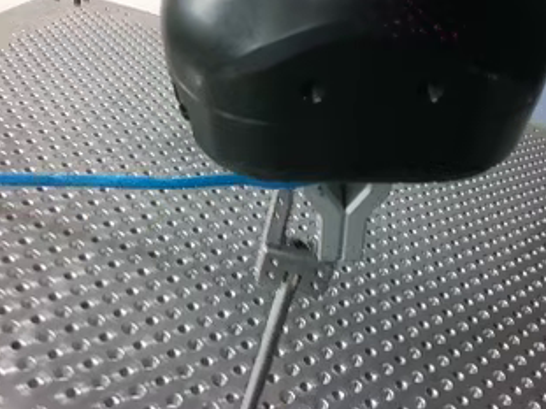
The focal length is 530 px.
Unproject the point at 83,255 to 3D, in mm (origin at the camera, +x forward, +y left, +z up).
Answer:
(370, 128, -35)

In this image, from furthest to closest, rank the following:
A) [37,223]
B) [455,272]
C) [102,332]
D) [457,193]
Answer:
[457,193] > [455,272] > [37,223] > [102,332]

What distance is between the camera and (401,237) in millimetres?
474

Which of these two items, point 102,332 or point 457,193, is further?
point 457,193

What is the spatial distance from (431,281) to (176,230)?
0.208m

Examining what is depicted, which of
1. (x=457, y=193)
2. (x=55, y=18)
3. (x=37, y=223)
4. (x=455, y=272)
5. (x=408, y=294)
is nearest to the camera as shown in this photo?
(x=37, y=223)

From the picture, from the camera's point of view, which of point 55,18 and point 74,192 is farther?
point 55,18

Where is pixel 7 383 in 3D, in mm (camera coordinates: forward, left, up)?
(279, 135, -92)

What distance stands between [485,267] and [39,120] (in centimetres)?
42.3

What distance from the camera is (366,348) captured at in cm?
35.2

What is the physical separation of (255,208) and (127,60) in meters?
0.313

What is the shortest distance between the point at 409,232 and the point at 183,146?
23.1 centimetres

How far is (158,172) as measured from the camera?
0.475 metres

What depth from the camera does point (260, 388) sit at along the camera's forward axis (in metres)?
0.271

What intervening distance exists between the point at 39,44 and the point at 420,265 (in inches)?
19.77

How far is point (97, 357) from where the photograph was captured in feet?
0.996

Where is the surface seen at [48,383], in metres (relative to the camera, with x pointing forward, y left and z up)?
(0.284, 0.117, -0.093)

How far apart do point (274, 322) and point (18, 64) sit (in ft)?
1.590

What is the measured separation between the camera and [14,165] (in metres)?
0.437

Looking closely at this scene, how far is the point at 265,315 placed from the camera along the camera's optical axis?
1.175ft

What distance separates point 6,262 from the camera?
0.349m

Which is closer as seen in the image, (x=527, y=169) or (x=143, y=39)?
(x=527, y=169)

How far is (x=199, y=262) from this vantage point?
0.388 meters
